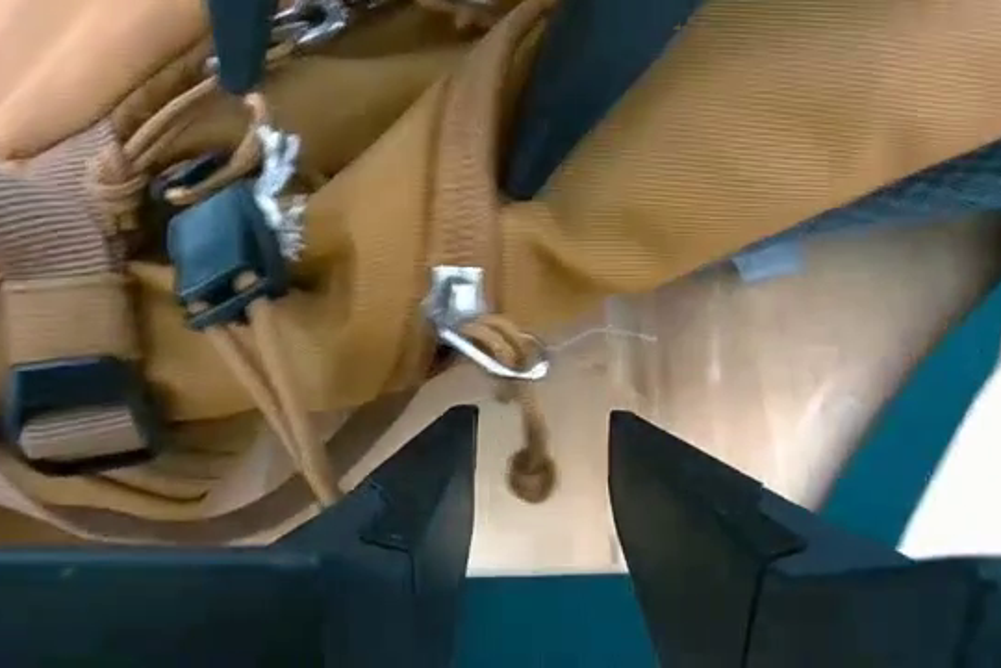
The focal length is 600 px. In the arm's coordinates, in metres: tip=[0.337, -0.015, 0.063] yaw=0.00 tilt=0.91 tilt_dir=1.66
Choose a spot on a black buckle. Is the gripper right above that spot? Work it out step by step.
Black buckle: pixel (75, 381)
Going straight down, the gripper lands at: (544, 543)
Offset right in the picture ~ -0.091 m
Offset up in the picture ~ 0.014 m
Picture right, in the arm's axes = (cos(yaw), sin(yaw)) = (cos(0.00), sin(0.00)) = (1.000, 0.000)
Picture up, in the arm's axes = (-sin(yaw), cos(yaw)) = (0.000, 1.000)
Move = offset right * picture right + offset up * picture up = -0.091 * (1.000, 0.000) + 0.014 * (0.000, 1.000) = (-0.091, 0.014) m
Goal = tip + move = (0.337, -0.015) + (-0.091, 0.014) = (0.246, -0.001) m
Length of the move = sqrt((-0.091)**2 + 0.014**2) = 0.092 m
Lined up (within 0.02 m)? 0.092 >= 0.02, so no
